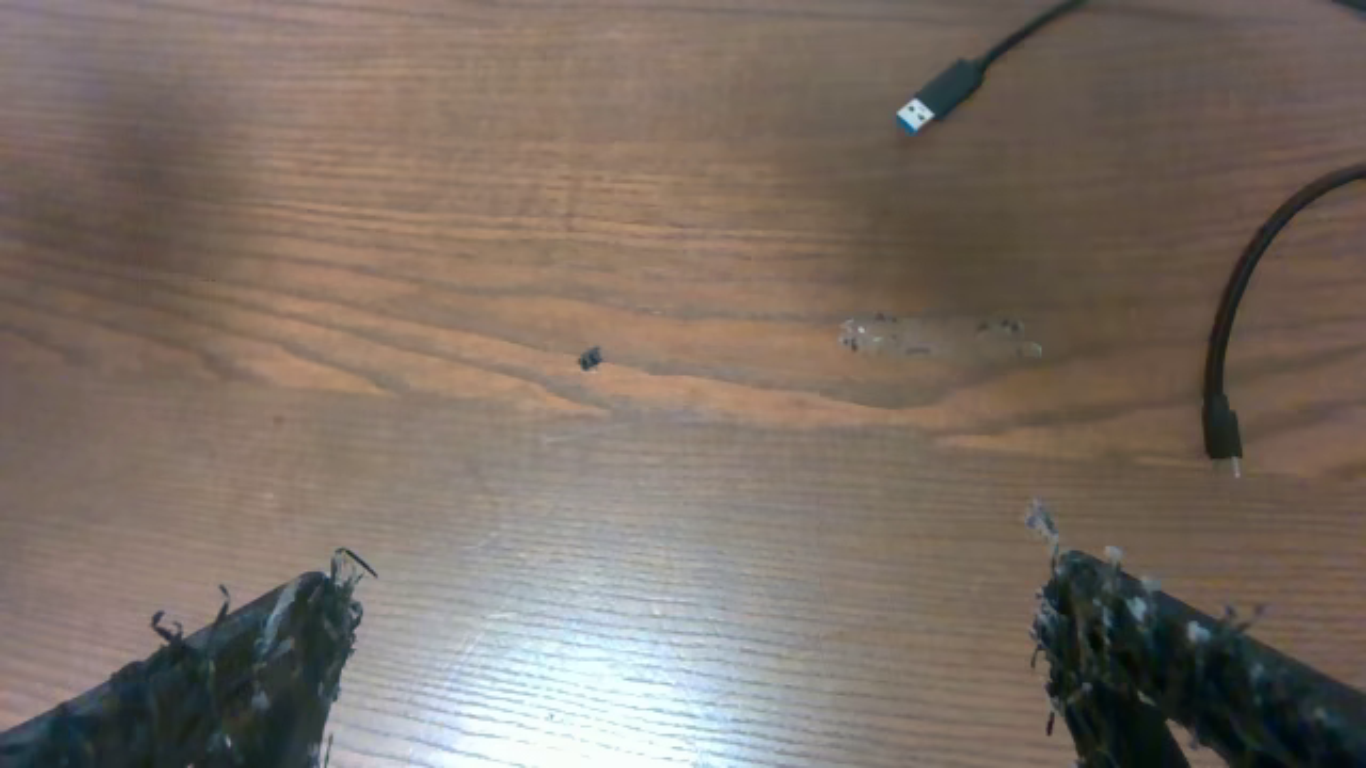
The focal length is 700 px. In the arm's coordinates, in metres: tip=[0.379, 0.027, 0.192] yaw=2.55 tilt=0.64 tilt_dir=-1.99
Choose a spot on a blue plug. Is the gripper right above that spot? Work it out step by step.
Blue plug: at (935, 105)
Going straight down, the gripper lands at: (740, 559)
Gap right in the image ≈ 0.088 m
Gap up in the image ≈ 0.192 m
Image right, in the arm's axes = (cos(yaw), sin(yaw)) = (cos(2.55), sin(2.55)) = (-0.830, 0.558)
Image up, in the arm's axes = (-sin(yaw), cos(yaw)) = (-0.558, -0.830)
Move = gap right × image right + gap up × image up = 0.088 × (-0.830, 0.558) + 0.192 × (-0.558, -0.830) = (-0.180, -0.110) m
Goal = tip + move = (0.379, 0.027) + (-0.180, -0.110) = (0.199, -0.083) m
Length of the move = √((-0.180)² + (-0.110)²) = 0.211 m
Lined up (within 0.02 m)? 0.211 ≥ 0.02, so no
